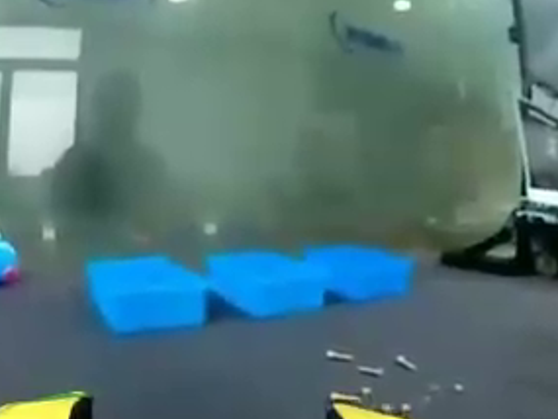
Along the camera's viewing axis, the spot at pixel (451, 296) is 678 mm out.
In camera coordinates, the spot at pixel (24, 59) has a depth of 593 mm.
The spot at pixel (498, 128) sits 1239 mm from the camera.
